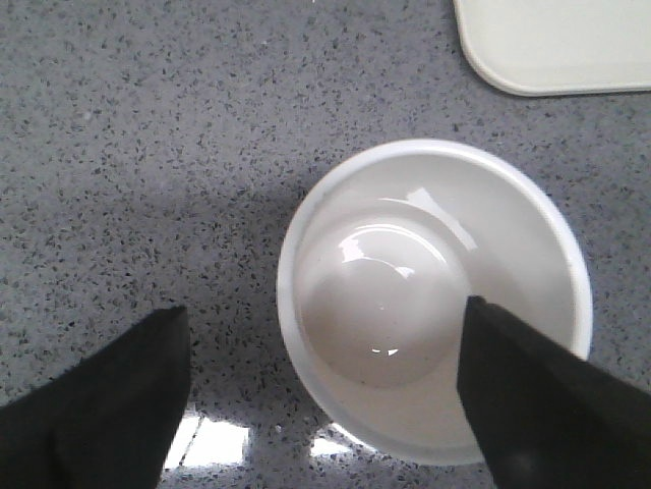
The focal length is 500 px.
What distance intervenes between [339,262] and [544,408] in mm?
153

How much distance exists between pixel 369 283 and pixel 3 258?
162 millimetres

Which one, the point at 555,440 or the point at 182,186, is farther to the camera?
the point at 182,186

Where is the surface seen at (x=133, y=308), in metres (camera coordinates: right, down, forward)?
(-0.084, 0.038, 0.219)

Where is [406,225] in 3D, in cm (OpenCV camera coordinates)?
(3.7, 0.2, 23.2)

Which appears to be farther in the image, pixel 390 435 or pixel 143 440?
pixel 390 435

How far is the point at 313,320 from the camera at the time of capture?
0.737ft

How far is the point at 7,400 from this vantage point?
0.680ft

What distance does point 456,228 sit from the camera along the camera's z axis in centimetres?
20.2

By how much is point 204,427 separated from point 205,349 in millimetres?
31

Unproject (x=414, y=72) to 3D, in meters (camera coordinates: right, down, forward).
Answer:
(0.045, -0.076, 0.257)

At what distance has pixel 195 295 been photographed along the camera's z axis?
0.731 feet

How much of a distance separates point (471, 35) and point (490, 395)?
20.6 centimetres

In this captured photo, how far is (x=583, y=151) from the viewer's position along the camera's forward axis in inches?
10.05

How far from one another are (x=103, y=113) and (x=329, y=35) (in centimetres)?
11.7

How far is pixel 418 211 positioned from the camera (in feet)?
0.673

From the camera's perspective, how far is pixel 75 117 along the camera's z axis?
236 mm

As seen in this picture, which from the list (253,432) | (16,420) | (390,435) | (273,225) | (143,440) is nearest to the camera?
(16,420)

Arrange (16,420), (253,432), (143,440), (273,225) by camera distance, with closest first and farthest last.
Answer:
(16,420), (143,440), (253,432), (273,225)

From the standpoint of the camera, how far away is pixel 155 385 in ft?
0.300

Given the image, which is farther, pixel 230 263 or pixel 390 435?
pixel 230 263

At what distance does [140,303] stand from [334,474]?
11.1 cm

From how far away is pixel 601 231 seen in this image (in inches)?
9.70
